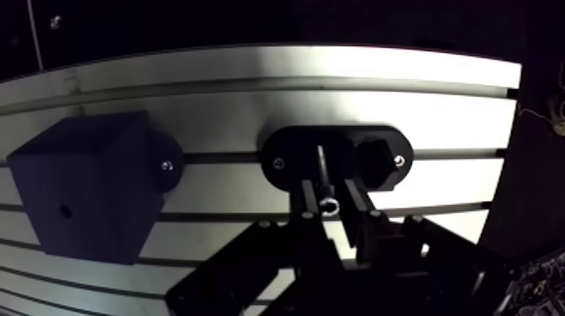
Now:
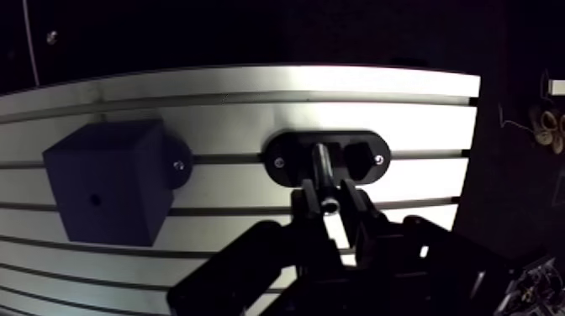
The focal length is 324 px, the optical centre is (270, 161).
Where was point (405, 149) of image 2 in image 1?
[431, 147]
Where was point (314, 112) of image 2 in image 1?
[323, 102]
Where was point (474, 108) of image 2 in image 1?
[513, 102]
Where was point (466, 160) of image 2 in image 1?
[501, 160]
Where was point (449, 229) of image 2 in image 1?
[475, 236]
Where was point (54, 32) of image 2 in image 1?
[57, 17]
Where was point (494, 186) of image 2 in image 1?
[511, 176]
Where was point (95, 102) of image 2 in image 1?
[72, 94]
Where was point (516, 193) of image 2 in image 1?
[532, 184]
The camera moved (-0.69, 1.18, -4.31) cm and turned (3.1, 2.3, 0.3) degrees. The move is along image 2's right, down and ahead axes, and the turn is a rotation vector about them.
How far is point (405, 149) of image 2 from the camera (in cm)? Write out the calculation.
In image 1: (431, 147)
Lens distortion: too large to triangulate
Depth ≈ 26.2 cm
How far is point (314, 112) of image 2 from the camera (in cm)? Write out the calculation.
In image 1: (323, 102)
Lens distortion: small
Corrected for the turn = (323, 102) rotated by (-3.1, -2.3, -0.3) degrees = (309, 120)
Shift in y = 120 - 112 = 8 px, too small to triangulate
Depth ≈ 24.8 cm
